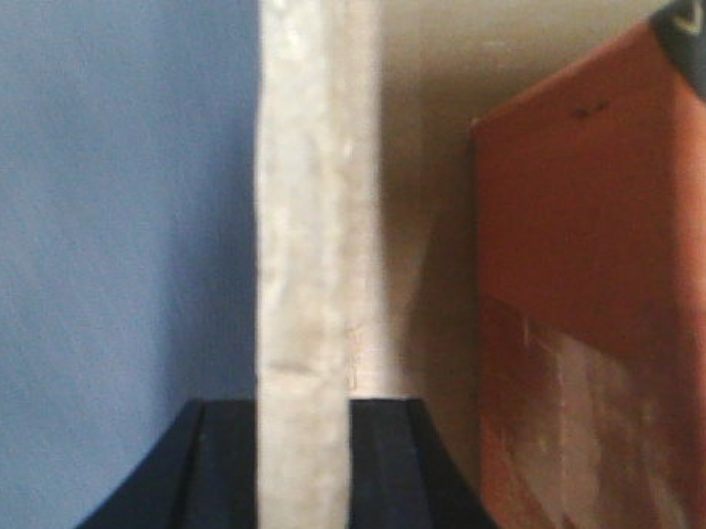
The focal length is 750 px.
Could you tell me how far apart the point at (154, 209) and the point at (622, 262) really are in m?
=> about 0.187 m
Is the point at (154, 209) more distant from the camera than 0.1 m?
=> yes
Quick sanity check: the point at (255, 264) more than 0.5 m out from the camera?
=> no
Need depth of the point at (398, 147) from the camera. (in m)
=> about 0.250 m
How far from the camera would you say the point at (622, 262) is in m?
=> about 0.131 m
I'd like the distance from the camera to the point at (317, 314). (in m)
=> about 0.079 m
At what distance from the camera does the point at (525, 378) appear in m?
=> about 0.194 m
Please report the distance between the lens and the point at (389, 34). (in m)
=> about 0.250 m
